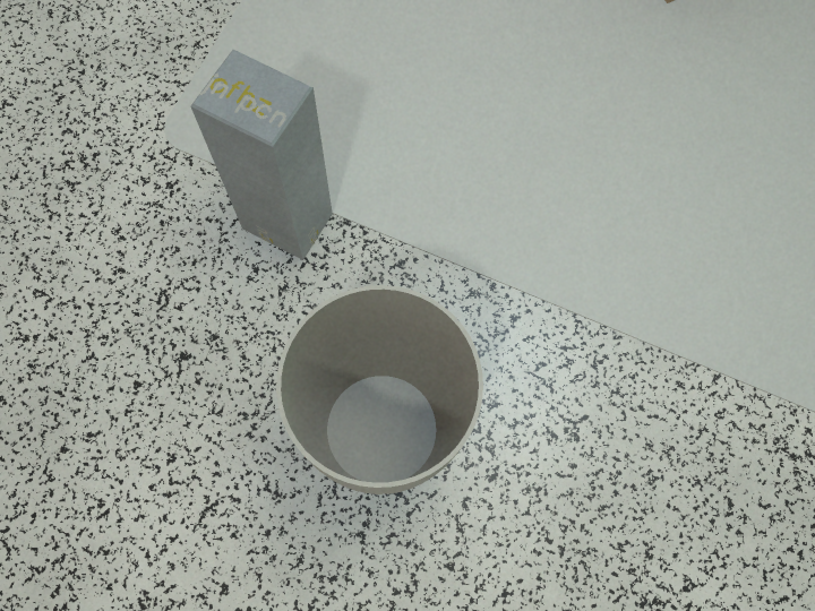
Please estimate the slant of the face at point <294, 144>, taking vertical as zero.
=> 0 deg
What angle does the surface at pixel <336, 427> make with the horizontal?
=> 0 deg
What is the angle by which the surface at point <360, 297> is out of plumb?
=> 1 deg
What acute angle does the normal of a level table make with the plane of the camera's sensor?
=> 71 deg
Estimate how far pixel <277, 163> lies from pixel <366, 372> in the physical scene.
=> 9.2 centimeters
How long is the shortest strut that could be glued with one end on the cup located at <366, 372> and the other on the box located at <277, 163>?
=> 4.8 centimeters
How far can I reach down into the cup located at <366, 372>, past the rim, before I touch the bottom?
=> 7.8 centimeters
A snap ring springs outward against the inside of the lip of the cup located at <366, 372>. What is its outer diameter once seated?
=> 5.7 centimeters
